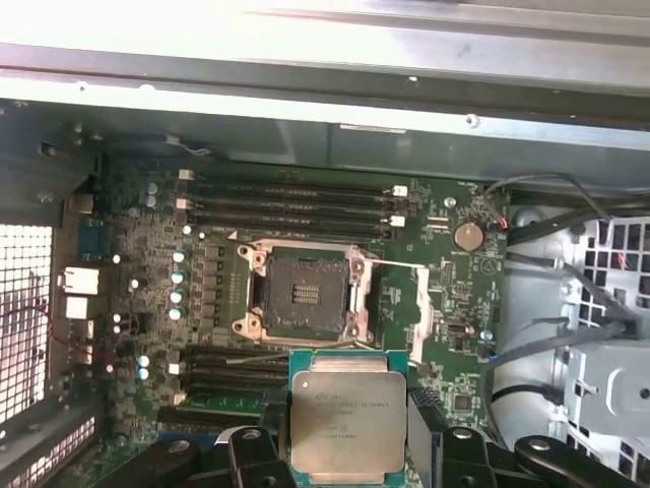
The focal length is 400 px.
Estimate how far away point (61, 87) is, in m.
0.142
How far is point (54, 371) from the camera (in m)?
0.267
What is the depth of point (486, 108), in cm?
14.5
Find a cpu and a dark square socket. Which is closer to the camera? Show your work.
Cpu: at (345, 421), depth ≈ 14.5 cm
Dark square socket: at (303, 295), depth ≈ 29.4 cm
Comparison: 14.5 < 29.4
Closer: cpu
